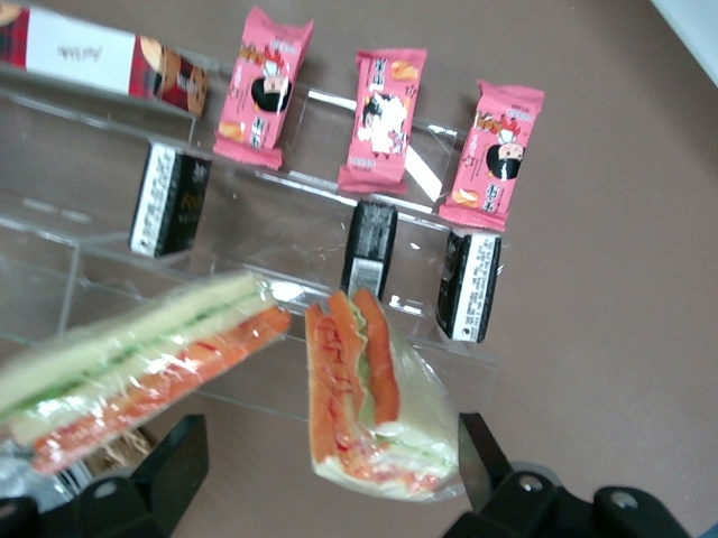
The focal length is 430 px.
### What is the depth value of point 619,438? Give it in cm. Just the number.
45

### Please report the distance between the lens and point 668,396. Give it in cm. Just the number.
45

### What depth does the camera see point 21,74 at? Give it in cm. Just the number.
32

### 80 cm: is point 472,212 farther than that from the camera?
no

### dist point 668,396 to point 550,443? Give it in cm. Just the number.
13

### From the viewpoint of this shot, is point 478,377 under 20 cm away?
no

